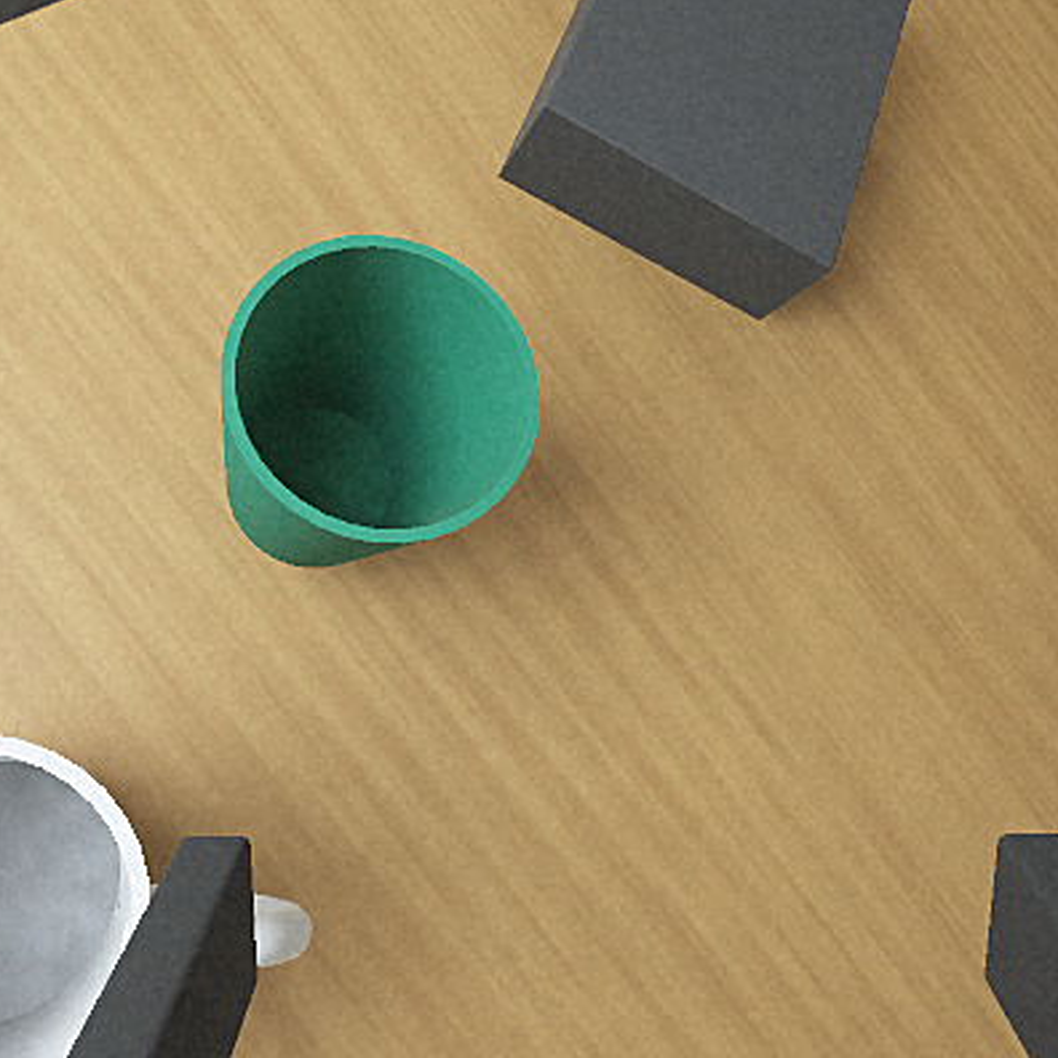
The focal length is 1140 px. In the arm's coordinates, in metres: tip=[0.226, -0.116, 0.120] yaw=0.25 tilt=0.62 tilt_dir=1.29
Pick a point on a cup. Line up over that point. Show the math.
Cup: at (372, 402)
Spot straight below the gripper: (304, 833)
Gap right in the image ~ 0.009 m
Gap up in the image ~ 0.121 m
Image right, in the arm's axes = (cos(yaw), sin(yaw)) = (cos(0.25), sin(0.25)) = (0.969, 0.247)
Image up, in the arm's axes = (-sin(yaw), cos(yaw)) = (-0.247, 0.969)
Move = gap right * image right + gap up * image up = 0.009 * (0.969, 0.247) + 0.121 * (-0.247, 0.969) = (-0.021, 0.119) m
New position = tip + move = (0.226, -0.116) + (-0.021, 0.119) = (0.205, 0.003) m
Length of the move = sqrt((-0.021)**2 + 0.119**2) = 0.121 m
Lined up before the move (within 0.02 m)? 0.121 >= 0.02, so no
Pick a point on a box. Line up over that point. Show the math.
Box: at (717, 84)
Spot straight below the gripper: (304, 833)
Gap right in the image ~ 0.116 m
Gap up in the image ~ 0.239 m
Image right, in the arm's axes = (cos(yaw), sin(yaw)) = (cos(0.25), sin(0.25)) = (0.969, 0.247)
Image up, in the arm's axes = (-sin(yaw), cos(yaw)) = (-0.247, 0.969)
Move = gap right * image right + gap up * image up = 0.116 * (0.969, 0.247) + 0.239 * (-0.247, 0.969) = (0.053, 0.260) m
New position = tip + move = (0.226, -0.116) + (0.053, 0.260) = (0.279, 0.144) m
Length of the move = sqrt(0.053**2 + 0.260**2) = 0.265 m
Lined up before the move (within 0.02 m)? 0.265 >= 0.02, so no
